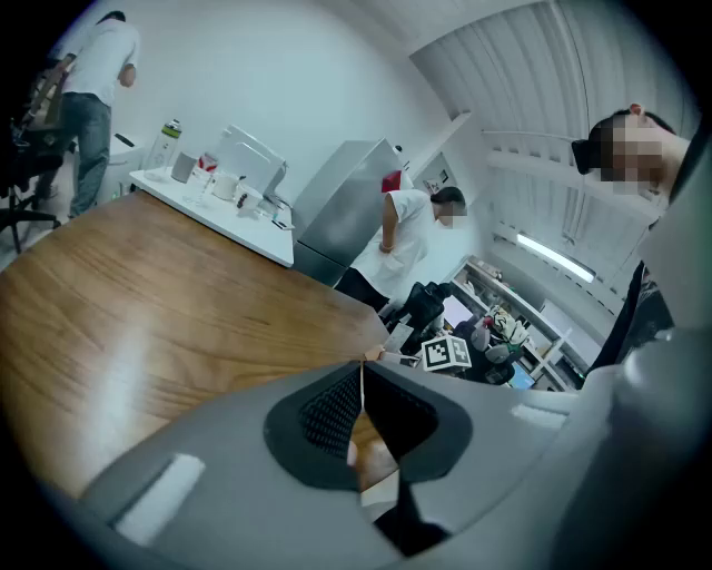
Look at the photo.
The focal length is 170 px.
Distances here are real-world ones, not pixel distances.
| dist pixel <418, 288> to pixel <507, 197> | 2.4 m |
| pixel <336, 241> depth from viewpoint | 1.2 m |
| lens-to-pixel <284, 369> distance | 0.3 m |
| depth of pixel <418, 288> | 2.1 m |
| measured depth of pixel <444, 143> | 1.4 m |
